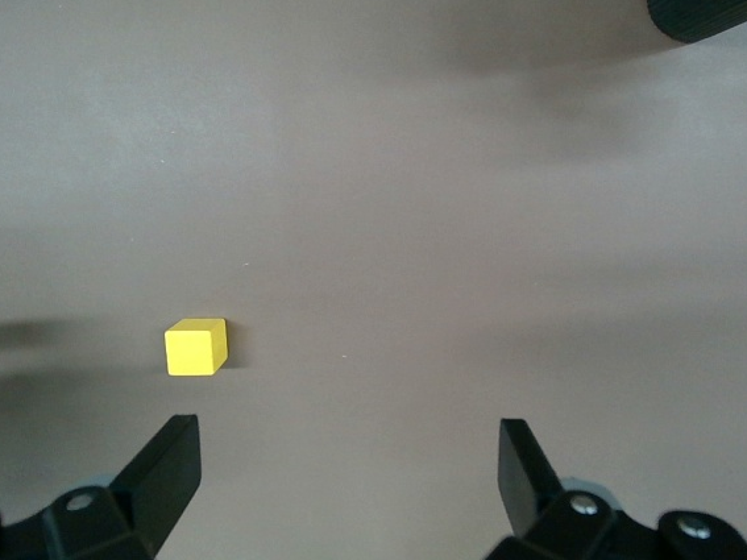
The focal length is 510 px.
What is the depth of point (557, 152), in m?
0.549
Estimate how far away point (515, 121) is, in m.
0.545
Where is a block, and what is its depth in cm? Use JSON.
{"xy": [195, 341], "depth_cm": 53.0}
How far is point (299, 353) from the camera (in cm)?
58.5
